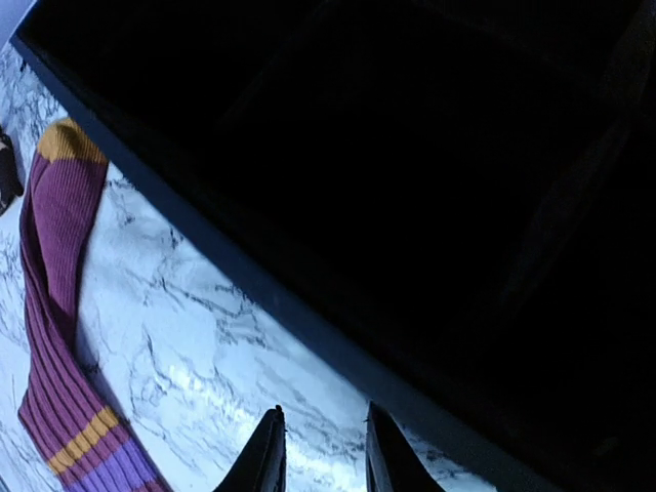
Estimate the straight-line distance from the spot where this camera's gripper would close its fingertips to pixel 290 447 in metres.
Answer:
0.043

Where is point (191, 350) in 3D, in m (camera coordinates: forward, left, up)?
(0.142, 0.056, -0.046)

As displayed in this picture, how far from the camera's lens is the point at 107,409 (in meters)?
0.144

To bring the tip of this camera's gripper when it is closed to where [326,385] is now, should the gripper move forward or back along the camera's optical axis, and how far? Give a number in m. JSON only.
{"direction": "forward", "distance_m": 0.031}

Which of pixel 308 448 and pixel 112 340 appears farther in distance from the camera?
pixel 112 340

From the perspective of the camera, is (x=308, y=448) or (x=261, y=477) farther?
(x=308, y=448)

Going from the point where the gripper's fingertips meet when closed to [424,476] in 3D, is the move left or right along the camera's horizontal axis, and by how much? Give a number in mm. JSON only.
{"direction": "right", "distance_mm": 20}

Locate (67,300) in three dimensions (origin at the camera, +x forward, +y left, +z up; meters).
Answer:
(0.160, 0.140, -0.031)

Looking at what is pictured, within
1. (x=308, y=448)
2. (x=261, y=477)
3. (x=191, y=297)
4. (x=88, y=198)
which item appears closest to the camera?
(x=261, y=477)

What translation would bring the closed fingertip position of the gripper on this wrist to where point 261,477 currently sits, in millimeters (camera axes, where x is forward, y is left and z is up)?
(-33, 13, 4)

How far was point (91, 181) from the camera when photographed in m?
0.168

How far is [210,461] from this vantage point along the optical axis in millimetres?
131

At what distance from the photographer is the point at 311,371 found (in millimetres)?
126

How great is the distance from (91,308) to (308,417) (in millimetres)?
130

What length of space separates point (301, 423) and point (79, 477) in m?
0.151

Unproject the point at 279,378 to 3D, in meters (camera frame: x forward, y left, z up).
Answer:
(0.129, 0.016, -0.052)

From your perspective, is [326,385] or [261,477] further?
[326,385]

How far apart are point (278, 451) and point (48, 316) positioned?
15.6 cm

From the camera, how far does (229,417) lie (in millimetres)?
132

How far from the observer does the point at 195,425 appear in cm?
13.6

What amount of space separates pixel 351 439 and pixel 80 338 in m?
0.155

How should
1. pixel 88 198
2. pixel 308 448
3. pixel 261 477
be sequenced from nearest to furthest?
pixel 261 477 → pixel 308 448 → pixel 88 198

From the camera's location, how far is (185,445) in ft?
0.445

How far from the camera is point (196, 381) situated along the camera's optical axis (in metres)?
0.139

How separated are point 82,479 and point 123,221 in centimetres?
15.5

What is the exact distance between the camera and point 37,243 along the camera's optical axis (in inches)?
6.56

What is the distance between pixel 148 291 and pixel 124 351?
0.114 ft
